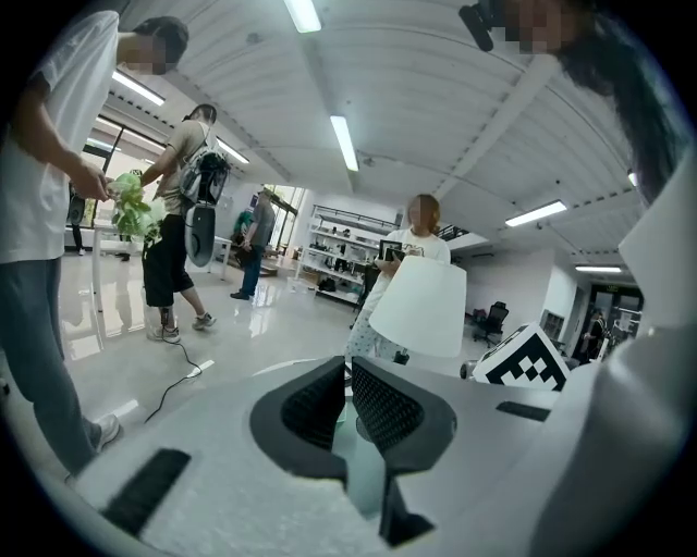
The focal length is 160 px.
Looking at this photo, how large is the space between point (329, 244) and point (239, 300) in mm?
2119

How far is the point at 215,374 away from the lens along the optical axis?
846mm

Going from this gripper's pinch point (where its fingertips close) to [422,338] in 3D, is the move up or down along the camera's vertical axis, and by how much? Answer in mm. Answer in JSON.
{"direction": "down", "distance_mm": 50}

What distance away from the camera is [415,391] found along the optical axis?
63mm

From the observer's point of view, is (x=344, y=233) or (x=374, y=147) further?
(x=344, y=233)

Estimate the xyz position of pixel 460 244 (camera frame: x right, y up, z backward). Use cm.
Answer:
(328.4, 98.6, -427.6)

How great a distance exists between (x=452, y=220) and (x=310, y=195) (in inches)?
152.93

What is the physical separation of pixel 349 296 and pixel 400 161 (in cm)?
270.2

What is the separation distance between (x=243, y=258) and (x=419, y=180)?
3213 mm

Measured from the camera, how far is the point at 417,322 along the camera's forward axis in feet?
0.869

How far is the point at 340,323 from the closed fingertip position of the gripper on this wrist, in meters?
2.372

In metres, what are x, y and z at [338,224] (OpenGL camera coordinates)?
(-0.242, 1.244, -3.752)

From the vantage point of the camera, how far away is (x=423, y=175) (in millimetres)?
2499

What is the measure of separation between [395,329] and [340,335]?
6.170ft

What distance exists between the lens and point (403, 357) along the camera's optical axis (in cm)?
35.4

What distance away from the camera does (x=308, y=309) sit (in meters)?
2.561

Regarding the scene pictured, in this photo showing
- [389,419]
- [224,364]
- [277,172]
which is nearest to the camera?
[389,419]

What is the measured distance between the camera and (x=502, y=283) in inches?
142.11

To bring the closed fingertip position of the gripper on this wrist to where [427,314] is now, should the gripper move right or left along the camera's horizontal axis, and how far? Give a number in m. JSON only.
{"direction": "right", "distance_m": 0.127}

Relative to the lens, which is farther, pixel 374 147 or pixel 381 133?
pixel 374 147

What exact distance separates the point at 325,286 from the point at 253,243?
1.747 meters

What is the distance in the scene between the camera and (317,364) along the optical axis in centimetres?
9.1

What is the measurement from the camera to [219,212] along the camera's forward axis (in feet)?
11.733

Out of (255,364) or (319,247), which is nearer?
(255,364)

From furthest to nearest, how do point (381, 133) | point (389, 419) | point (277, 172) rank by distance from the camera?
point (277, 172), point (381, 133), point (389, 419)

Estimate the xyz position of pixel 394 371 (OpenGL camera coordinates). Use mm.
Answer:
(26, -54, -85)

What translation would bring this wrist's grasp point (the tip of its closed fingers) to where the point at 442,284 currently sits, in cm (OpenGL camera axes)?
(15.9, 4.1, -16.0)
